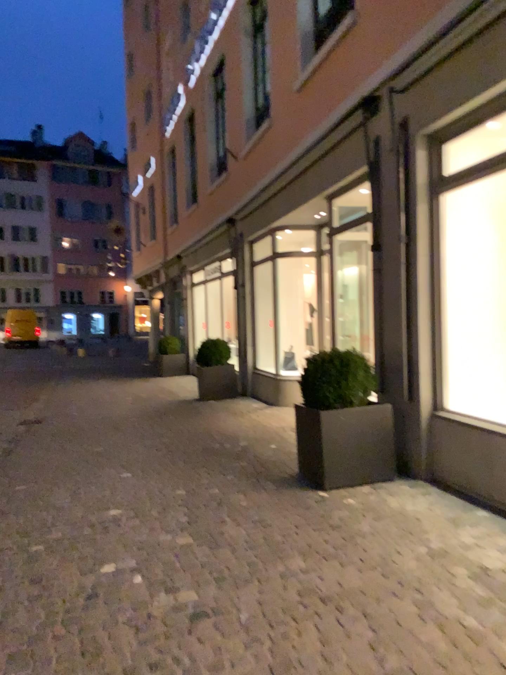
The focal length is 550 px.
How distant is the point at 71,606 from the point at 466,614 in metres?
1.79

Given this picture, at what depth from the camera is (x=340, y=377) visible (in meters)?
4.28

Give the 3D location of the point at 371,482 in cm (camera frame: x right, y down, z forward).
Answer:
(91, 116, 422)

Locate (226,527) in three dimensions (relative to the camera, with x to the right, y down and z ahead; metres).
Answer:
(-0.16, 1.24, 3.47)

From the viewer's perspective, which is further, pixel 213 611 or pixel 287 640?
pixel 213 611

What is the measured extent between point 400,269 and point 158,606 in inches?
121

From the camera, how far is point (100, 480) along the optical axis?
4691 millimetres

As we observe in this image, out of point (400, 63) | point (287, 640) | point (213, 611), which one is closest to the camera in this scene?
point (287, 640)

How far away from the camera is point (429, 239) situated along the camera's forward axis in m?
4.18

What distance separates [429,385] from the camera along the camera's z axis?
421 centimetres

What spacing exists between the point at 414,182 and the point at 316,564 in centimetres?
288

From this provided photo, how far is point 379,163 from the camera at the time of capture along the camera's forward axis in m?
4.68

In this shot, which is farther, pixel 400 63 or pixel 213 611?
pixel 400 63

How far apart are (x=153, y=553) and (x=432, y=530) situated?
1.62 meters

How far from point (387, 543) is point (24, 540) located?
87.8 inches

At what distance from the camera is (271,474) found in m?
4.58

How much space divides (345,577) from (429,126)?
3.08 metres

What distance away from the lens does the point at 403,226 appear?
442 centimetres

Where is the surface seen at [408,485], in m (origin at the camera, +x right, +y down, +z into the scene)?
(1.16, 1.15, 4.09)

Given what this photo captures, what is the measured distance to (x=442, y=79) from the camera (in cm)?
385

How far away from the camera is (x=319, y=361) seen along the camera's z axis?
4418 millimetres

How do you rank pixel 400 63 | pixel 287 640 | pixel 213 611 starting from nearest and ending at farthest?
pixel 287 640 < pixel 213 611 < pixel 400 63
